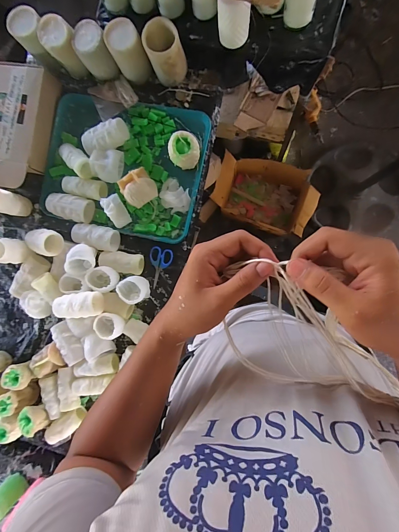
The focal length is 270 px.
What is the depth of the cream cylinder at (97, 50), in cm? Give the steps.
Opposite edges: (80, 21), (106, 80)
Physical size ≈ 16.5 cm
Apparent size = √((106 - 80)² + (80 - 21)²) = 64 px
Depth = focal length × physical size / apparent size = 270 × 16.5 / 64 = 69.6 cm
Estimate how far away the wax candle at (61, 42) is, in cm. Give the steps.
Opposite edges: (39, 21), (89, 74)
Physical size ≈ 19.0 cm
Apparent size = √((89 - 39)² + (74 - 21)²) = 73 px
Depth = focal length × physical size / apparent size = 270 × 19.0 / 73 = 70.3 cm
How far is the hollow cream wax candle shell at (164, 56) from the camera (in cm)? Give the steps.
Opposite edges: (153, 17), (175, 85)
Physical size ≈ 17.5 cm
Apparent size = √((175 - 153)² + (85 - 17)²) = 71 px
Depth = focal length × physical size / apparent size = 270 × 17.5 / 71 = 66.5 cm
